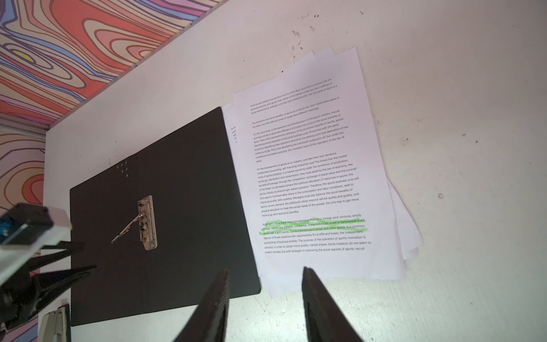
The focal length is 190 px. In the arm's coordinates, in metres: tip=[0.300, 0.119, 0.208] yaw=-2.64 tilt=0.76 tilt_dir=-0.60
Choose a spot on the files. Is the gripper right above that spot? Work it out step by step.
Files: pixel (310, 177)
Where the gripper would land: (315, 234)
Offset right in the picture ~ -0.002 m
Offset up in the picture ~ 0.077 m
Picture right, in the arm's axes = (cos(yaw), sin(yaw)) = (cos(-2.64), sin(-2.64)) = (-0.877, -0.481)
Picture up, in the arm's axes = (-sin(yaw), cos(yaw)) = (0.481, -0.877)
Move = offset right * picture right + offset up * picture up = -0.002 * (-0.877, -0.481) + 0.077 * (0.481, -0.877) = (0.039, -0.067) m
Target = tip + move = (0.300, 0.119) + (0.039, -0.067) = (0.339, 0.052) m
Distance to move = sqrt(0.039**2 + (-0.067)**2) = 0.078 m
Lined up (within 0.02 m)? 0.078 >= 0.02, so no
